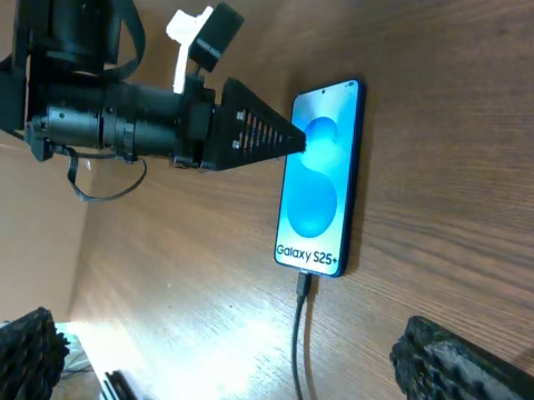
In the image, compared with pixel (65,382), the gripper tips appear higher.
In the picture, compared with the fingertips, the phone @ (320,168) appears higher.
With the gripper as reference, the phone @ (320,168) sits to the right.
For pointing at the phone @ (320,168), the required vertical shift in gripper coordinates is down.
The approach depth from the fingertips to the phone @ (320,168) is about 21.5 centimeters.
